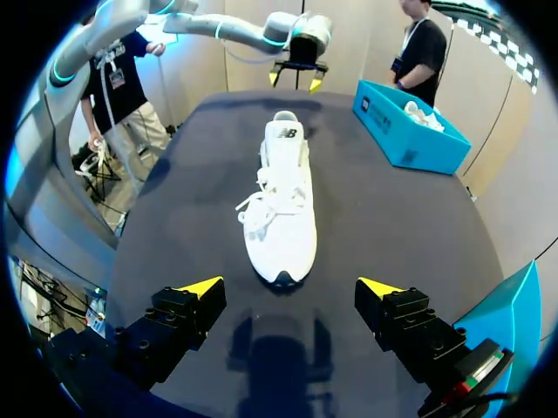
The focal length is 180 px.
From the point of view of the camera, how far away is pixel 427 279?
250 millimetres

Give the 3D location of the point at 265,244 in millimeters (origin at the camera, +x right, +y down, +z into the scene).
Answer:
(-31, 36, 217)

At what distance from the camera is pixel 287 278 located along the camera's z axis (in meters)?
0.21

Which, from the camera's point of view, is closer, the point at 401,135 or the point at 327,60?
the point at 401,135

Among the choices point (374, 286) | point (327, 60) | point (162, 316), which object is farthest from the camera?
point (327, 60)

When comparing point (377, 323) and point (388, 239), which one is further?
point (388, 239)

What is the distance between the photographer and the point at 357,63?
3.959 feet

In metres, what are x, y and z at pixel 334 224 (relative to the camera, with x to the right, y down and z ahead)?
(0.073, 0.017, 0.309)

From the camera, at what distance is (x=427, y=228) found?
1.029 ft

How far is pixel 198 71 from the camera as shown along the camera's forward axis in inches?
51.66

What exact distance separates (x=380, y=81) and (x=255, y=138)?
5.597ft

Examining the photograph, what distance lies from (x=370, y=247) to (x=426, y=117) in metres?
0.54

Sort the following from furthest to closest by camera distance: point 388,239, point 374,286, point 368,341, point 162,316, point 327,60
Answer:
point 327,60
point 388,239
point 368,341
point 374,286
point 162,316

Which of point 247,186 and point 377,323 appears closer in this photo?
point 377,323

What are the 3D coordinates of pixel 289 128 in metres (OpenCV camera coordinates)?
(-0.004, -0.153, 0.302)

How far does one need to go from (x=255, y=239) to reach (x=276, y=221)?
34mm

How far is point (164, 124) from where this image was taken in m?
1.70

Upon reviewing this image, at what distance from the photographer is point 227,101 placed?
0.63 metres

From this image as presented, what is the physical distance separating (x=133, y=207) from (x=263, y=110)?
0.51 metres

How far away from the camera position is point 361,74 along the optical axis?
1.32 meters

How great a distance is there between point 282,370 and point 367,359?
0.12 m

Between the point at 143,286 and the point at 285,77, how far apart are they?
1717mm

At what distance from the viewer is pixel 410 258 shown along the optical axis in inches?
10.81
